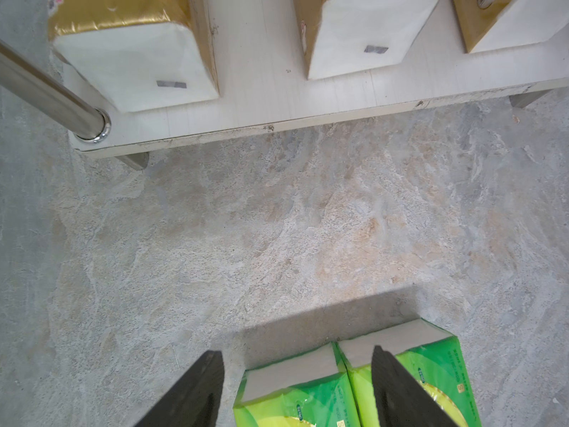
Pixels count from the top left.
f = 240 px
TCP lateral offset to the shiny metal leg at pixel (136,161):
left 168 millimeters
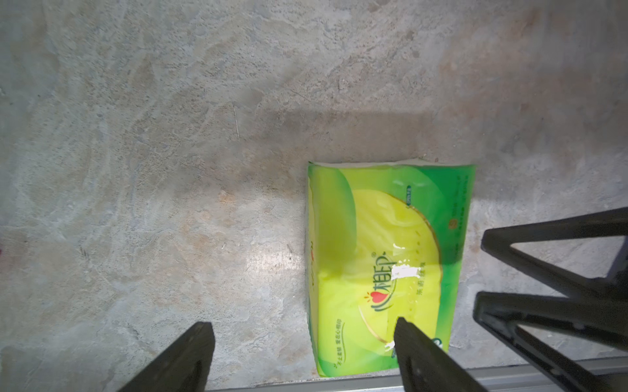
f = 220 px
TCP lateral offset to the green pack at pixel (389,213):
right 47 millimeters
